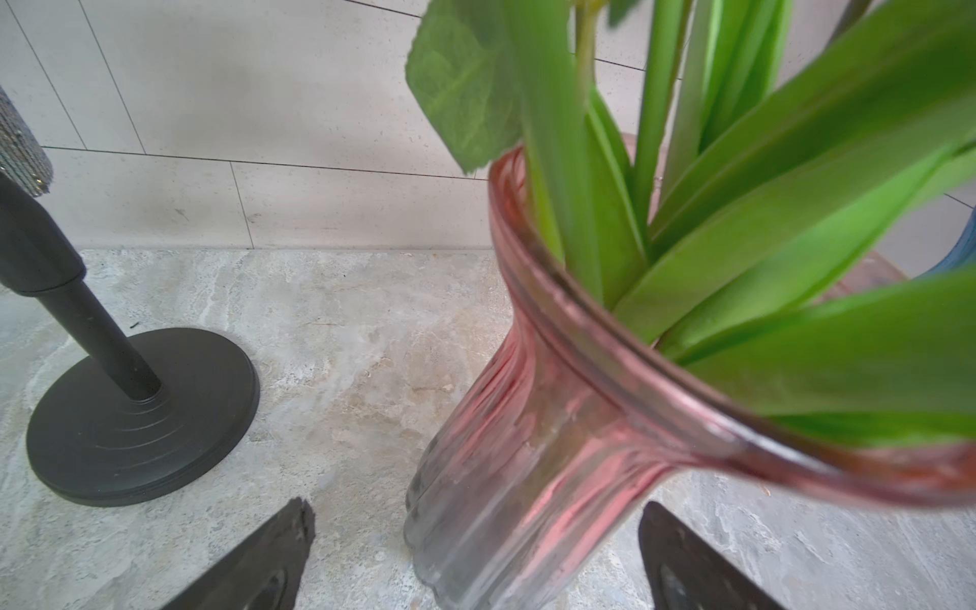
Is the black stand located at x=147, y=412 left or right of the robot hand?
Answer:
left
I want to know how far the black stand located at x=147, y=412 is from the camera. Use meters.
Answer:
0.209
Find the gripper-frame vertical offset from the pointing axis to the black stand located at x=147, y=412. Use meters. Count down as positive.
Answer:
0.055
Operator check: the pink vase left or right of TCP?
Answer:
right
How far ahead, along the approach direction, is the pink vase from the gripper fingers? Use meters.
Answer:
0.020
